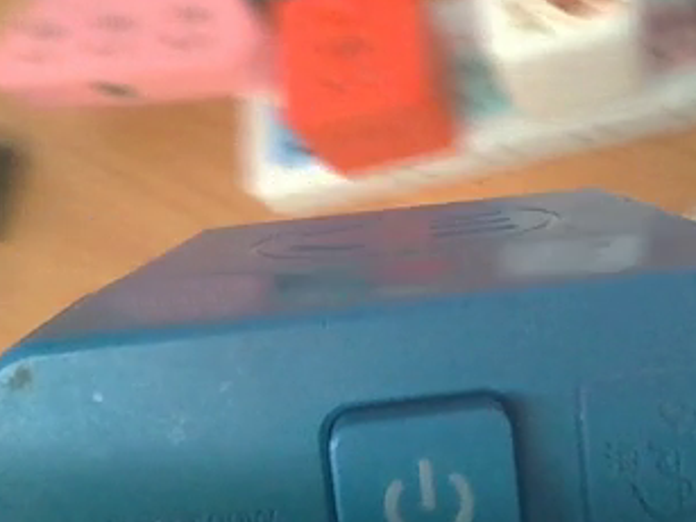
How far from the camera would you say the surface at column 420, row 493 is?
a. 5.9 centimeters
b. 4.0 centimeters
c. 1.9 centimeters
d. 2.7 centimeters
a. 5.9 centimeters
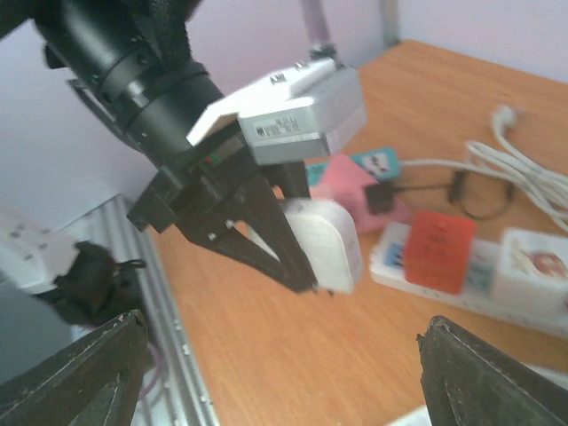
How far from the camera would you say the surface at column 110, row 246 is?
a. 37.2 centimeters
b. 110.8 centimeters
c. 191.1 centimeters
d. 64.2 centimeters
d. 64.2 centimeters
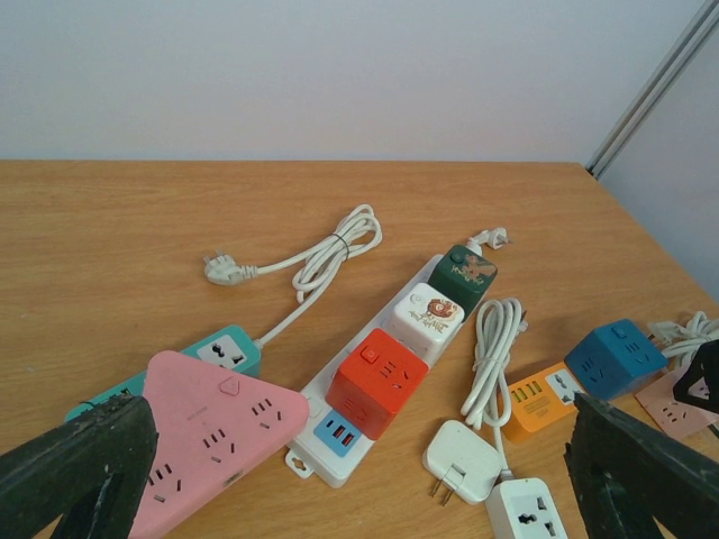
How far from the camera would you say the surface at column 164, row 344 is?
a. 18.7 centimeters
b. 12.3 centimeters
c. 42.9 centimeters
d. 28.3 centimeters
c. 42.9 centimeters
